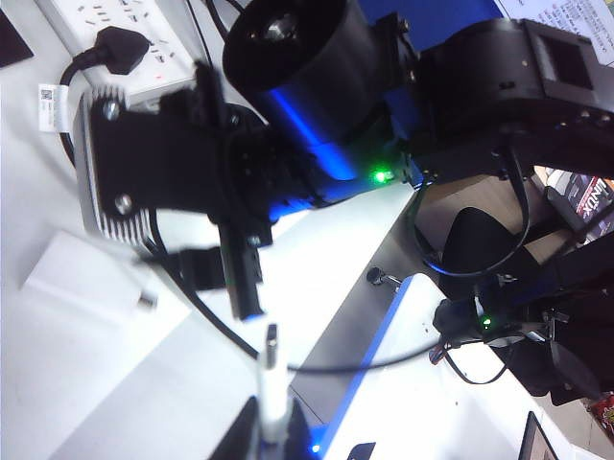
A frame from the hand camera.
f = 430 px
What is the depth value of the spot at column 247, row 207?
Around 255 millimetres.
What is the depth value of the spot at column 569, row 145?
Around 202 millimetres.
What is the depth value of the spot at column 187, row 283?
Around 265 millimetres.
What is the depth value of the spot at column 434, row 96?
Around 200 millimetres.
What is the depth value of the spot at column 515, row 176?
Around 202 millimetres.
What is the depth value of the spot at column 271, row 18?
Around 190 millimetres.
